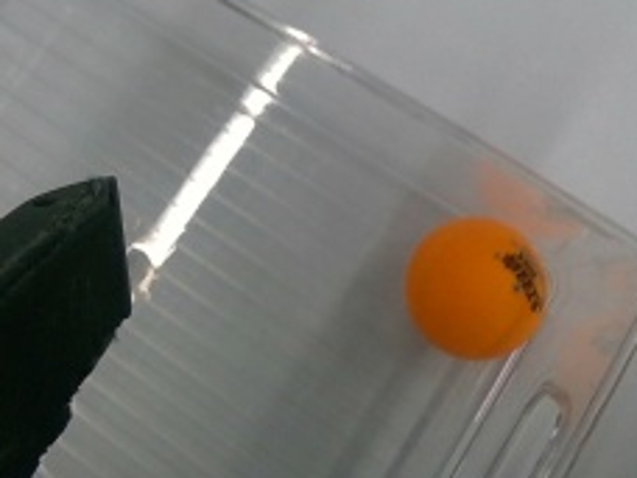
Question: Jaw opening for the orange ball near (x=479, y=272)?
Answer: Just about 3.9 cm.

